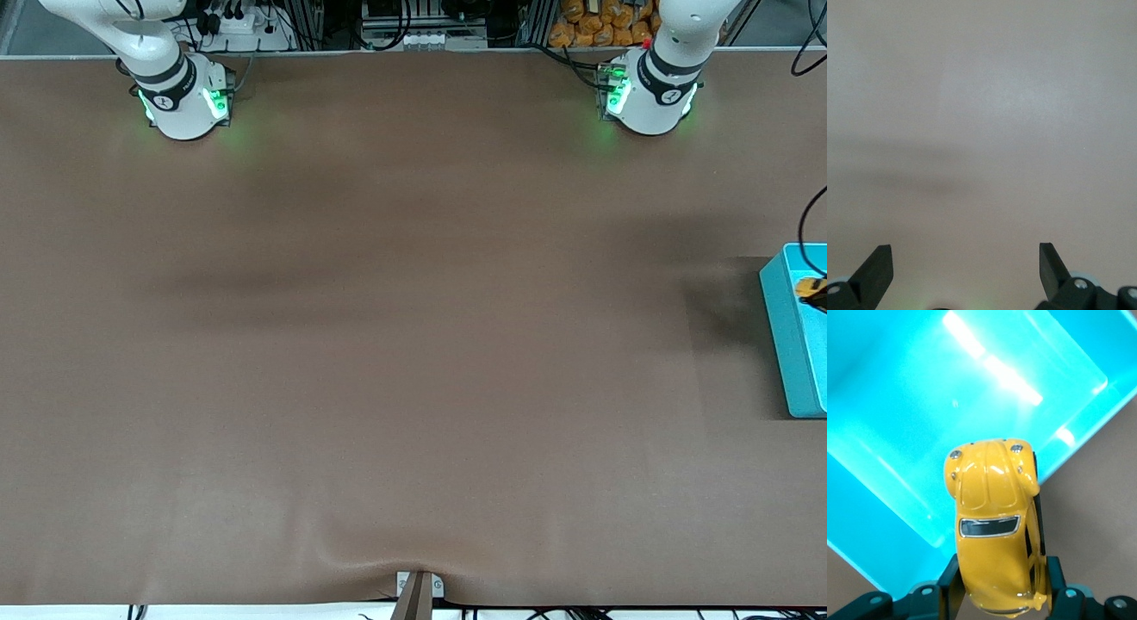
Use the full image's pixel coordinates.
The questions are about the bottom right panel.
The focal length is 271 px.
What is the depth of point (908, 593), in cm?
12.5
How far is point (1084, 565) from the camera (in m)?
0.354
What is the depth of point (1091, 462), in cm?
32.9
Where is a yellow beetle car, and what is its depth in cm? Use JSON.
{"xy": [993, 530], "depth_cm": 12.6}
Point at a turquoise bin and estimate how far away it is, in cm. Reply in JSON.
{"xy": [853, 537], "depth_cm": 27.4}
